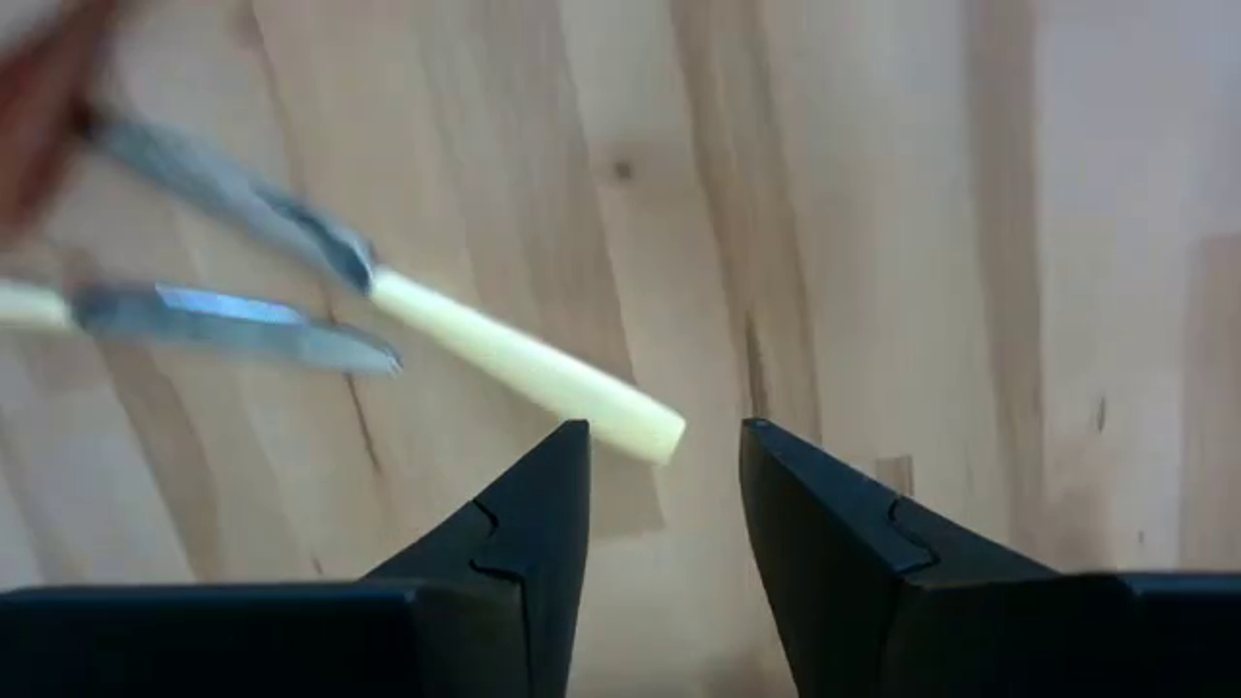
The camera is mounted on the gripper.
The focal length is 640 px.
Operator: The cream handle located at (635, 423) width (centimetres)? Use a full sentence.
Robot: To grasp the cream handle located at (635, 423), the gripper must open about 1.7 centimetres.
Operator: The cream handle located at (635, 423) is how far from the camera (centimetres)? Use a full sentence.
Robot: The z-distance from the camera to the cream handle located at (635, 423) is 20.1 centimetres.
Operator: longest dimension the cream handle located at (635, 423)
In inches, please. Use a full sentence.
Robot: Physically, the cream handle located at (635, 423) is about 4.3 inches in length.
